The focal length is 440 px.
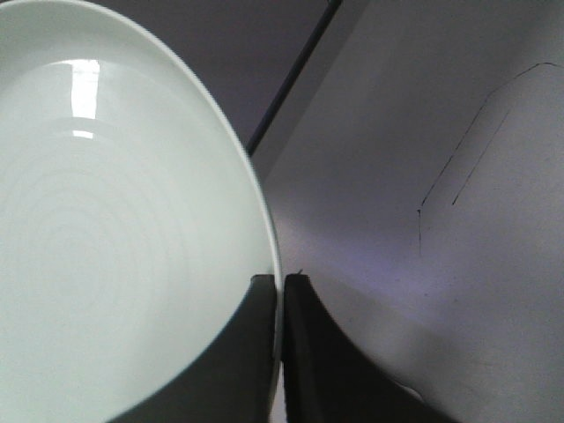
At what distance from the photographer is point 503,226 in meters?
0.950

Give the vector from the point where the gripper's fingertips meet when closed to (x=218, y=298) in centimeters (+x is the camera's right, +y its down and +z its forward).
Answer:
(-2.0, 0.4, 2.3)

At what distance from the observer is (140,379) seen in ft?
0.500

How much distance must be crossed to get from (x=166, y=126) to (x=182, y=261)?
1.84 inches

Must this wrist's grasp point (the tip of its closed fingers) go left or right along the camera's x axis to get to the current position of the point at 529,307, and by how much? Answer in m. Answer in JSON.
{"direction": "right", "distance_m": 0.512}

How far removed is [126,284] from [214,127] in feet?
0.214

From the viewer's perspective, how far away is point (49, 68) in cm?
16.5

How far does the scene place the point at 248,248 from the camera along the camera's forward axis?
0.460ft

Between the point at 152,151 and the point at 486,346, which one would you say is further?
the point at 486,346

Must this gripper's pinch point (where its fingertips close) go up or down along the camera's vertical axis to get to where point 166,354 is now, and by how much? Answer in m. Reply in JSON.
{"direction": "down", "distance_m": 0.024}

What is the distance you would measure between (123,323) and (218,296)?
0.040m

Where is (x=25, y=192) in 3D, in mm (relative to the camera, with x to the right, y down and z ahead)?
(-98, -2, 169)

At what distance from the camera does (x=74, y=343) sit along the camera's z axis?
0.538ft

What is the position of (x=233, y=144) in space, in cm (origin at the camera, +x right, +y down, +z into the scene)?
(-1.6, -1.7, 14.1)

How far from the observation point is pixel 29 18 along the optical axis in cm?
15.0

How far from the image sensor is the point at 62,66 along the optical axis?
6.42 inches

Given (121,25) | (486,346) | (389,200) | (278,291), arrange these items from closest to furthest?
(278,291)
(121,25)
(486,346)
(389,200)

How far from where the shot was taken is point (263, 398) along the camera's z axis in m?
0.063

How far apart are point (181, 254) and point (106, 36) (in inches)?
3.06

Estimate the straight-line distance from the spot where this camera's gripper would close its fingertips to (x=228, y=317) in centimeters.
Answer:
2.8

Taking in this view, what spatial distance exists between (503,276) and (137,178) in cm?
95.1

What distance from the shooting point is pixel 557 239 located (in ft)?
3.285

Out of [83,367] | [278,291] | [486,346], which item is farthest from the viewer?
[486,346]

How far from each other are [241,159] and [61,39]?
8.1 centimetres

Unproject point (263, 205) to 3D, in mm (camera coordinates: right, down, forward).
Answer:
(-5, 3, 133)

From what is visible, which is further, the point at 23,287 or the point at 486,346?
the point at 486,346

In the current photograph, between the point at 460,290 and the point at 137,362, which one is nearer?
the point at 137,362
